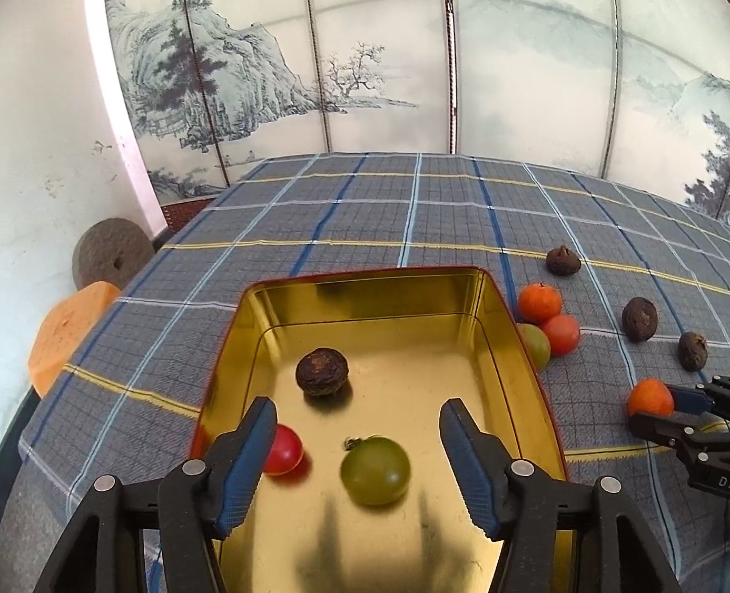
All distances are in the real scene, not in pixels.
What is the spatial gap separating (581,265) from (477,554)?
0.303 m

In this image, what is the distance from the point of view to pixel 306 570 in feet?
0.399

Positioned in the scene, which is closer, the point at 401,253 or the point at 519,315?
the point at 519,315

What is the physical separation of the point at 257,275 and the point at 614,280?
1.257 feet

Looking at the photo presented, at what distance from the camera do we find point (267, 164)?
24.59 inches

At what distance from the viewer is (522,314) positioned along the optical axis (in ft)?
0.779

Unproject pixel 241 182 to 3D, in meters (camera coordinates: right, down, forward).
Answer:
(-0.230, -0.218, 0.554)

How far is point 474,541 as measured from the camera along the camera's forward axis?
12.7 cm

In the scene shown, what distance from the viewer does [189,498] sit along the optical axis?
0.056 meters

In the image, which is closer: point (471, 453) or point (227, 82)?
point (471, 453)

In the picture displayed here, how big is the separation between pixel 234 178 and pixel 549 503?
1.479 metres

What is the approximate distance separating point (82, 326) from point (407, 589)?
0.796 meters

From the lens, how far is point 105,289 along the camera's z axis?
0.631 m

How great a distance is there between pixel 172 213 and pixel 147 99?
638 mm

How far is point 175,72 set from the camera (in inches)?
36.74

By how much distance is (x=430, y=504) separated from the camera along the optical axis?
0.147 metres

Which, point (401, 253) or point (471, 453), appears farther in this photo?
point (401, 253)

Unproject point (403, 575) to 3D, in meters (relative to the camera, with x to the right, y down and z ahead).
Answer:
(0.021, 0.140, 0.118)

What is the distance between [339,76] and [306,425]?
1.094m

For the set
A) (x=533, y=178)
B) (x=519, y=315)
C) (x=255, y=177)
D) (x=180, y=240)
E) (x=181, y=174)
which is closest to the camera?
(x=519, y=315)

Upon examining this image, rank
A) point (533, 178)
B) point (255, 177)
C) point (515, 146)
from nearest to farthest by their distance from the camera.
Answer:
point (533, 178) < point (255, 177) < point (515, 146)

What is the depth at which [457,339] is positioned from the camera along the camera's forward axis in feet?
0.771

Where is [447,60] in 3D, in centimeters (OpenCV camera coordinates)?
(22.9, -65.5, 69.8)
